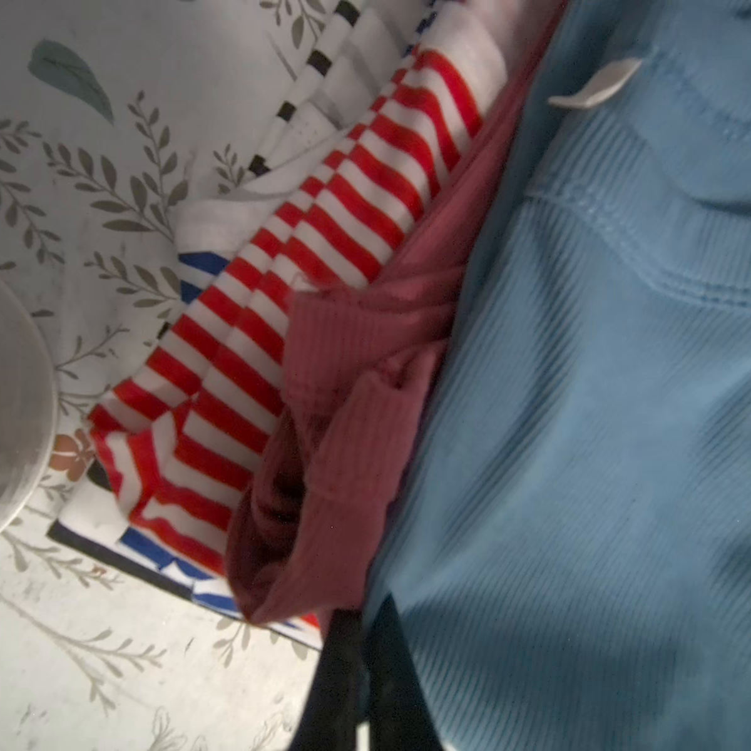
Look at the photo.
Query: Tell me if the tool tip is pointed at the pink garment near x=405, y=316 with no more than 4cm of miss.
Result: No.
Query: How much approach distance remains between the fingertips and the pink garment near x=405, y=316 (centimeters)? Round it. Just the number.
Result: 2
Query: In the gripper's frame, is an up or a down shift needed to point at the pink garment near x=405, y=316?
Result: up
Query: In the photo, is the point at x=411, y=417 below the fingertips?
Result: No.
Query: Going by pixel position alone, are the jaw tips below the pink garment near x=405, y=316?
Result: Yes.
